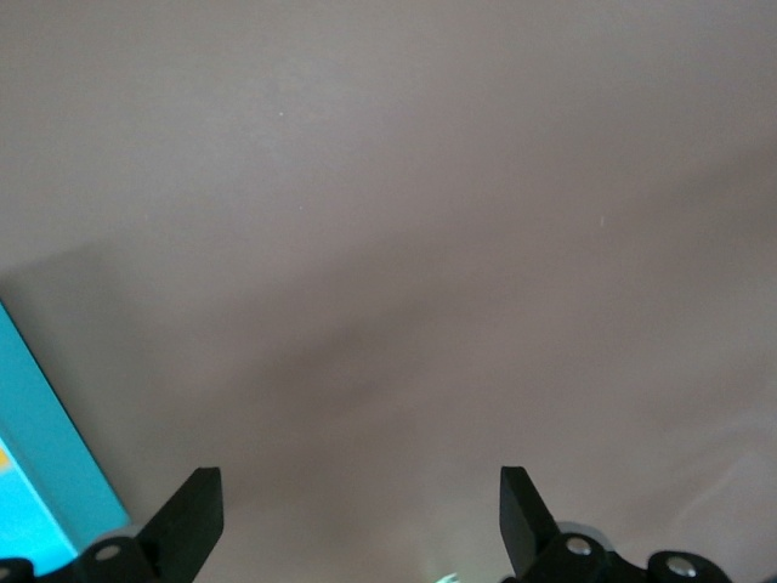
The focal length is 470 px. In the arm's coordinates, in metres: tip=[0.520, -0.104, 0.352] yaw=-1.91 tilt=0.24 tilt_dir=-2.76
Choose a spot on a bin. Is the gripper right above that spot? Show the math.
Bin: pixel (49, 474)
Going straight down, the gripper lands at: (328, 269)
Offset right in the image ~ -0.264 m
Offset up in the image ~ -0.159 m
Image right, in the arm's axes = (cos(yaw), sin(yaw)) = (cos(-1.91), sin(-1.91)) = (-0.333, -0.943)
Image up, in the arm's axes = (-sin(yaw), cos(yaw)) = (0.943, -0.333)
Move = offset right * image right + offset up * image up = -0.264 * (-0.333, -0.943) + (-0.159) * (0.943, -0.333) = (-0.062, 0.302) m
Target = tip + move = (0.520, -0.104) + (-0.062, 0.302) = (0.458, 0.198) m
Distance to move = sqrt((-0.062)**2 + 0.302**2) = 0.308 m
Lined up (within 0.02 m)? 0.308 >= 0.02, so no
